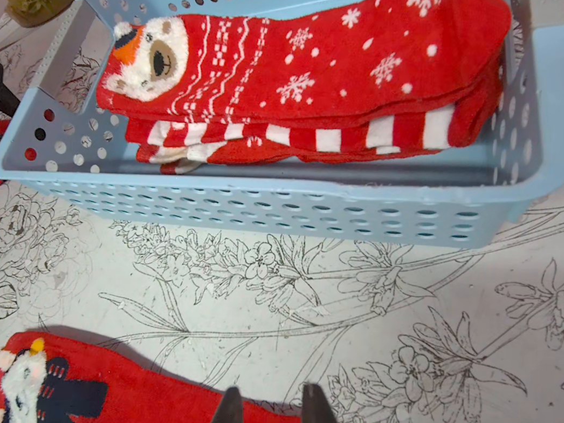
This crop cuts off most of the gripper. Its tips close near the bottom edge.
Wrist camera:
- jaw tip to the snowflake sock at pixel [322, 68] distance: 162 mm
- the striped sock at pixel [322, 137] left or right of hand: right
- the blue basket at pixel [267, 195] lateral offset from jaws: left: 3 mm
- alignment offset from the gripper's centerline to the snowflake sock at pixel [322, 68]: right: 27 mm, then up: 59 mm
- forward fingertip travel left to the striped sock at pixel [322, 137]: 139 mm
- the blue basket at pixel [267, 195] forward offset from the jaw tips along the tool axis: 87 mm
